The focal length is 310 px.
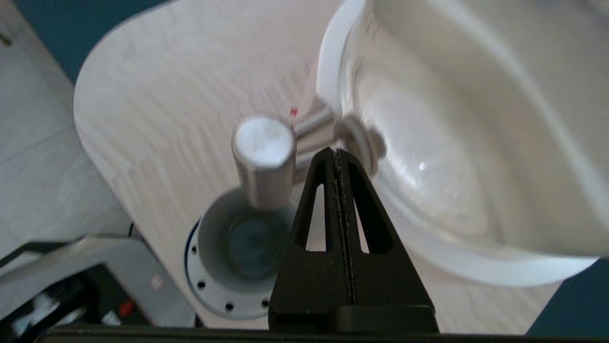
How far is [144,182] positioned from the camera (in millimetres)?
356

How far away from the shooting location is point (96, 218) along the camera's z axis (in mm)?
1023

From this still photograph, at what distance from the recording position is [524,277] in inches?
5.72

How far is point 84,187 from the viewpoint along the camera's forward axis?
1048mm

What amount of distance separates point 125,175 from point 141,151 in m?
0.03

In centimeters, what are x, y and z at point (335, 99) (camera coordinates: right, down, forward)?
(1.5, -3.5, 15.0)

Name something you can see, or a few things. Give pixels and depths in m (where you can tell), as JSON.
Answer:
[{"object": "tap", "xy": [264, 156], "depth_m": 0.108}, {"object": "cup", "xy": [247, 238]}]

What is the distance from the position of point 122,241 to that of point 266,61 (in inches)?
26.34

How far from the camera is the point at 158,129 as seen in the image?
0.38 m

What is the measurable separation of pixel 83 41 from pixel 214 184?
0.59 meters

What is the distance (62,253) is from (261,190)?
2.934 feet

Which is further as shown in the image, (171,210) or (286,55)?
(286,55)

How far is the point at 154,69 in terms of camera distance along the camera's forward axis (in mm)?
403

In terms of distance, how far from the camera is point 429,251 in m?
0.14

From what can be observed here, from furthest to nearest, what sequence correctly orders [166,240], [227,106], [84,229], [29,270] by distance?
[84,229] > [29,270] > [227,106] > [166,240]

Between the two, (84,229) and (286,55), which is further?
(84,229)

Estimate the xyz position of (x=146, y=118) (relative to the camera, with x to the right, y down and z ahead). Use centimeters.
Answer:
(-19.8, -6.6, 38.1)

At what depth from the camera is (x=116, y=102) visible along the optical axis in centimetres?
38.1
